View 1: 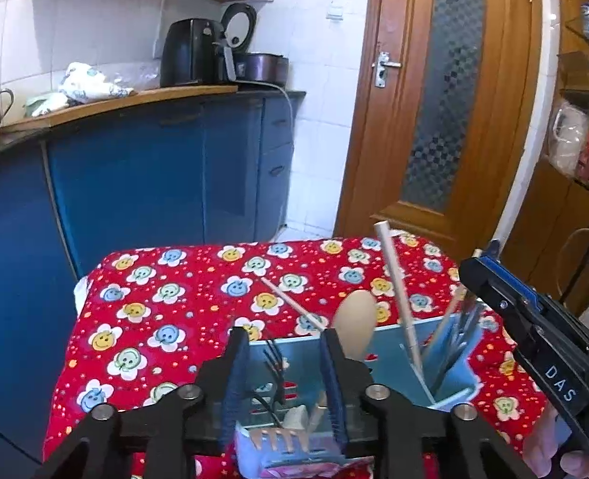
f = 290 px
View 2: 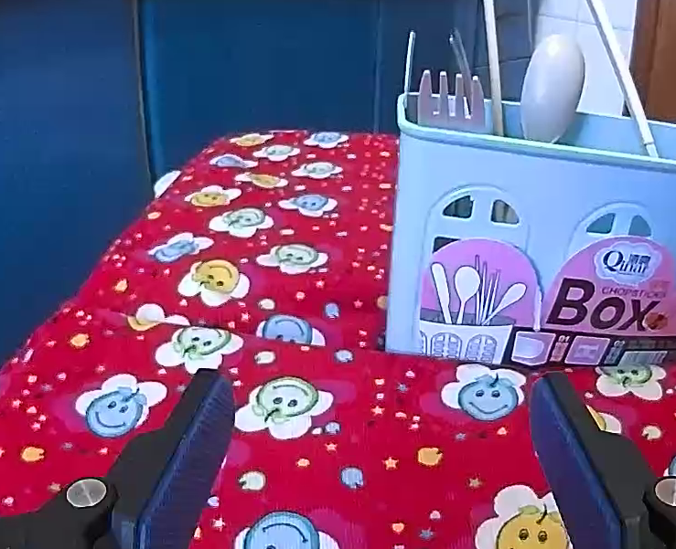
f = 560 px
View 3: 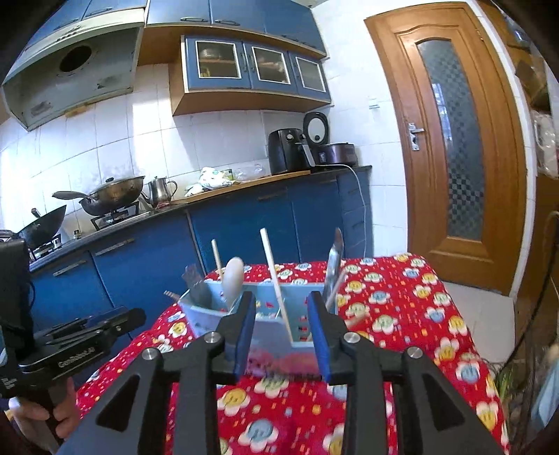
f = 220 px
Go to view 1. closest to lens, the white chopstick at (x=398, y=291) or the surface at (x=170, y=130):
white chopstick at (x=398, y=291)
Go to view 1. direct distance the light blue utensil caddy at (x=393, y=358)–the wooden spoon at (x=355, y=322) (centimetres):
7.7
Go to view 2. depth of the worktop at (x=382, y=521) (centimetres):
18.3
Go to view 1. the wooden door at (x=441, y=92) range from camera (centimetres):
111.2
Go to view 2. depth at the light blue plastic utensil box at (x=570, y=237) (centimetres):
21.9
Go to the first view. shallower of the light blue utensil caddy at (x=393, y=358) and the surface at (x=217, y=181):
light blue utensil caddy at (x=393, y=358)
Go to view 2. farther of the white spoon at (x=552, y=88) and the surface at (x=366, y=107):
surface at (x=366, y=107)
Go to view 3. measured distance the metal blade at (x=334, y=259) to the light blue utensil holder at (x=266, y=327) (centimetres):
9.9
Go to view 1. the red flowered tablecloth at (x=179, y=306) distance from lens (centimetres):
31.9
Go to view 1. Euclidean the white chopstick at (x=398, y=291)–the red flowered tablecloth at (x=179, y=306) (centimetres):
24.8
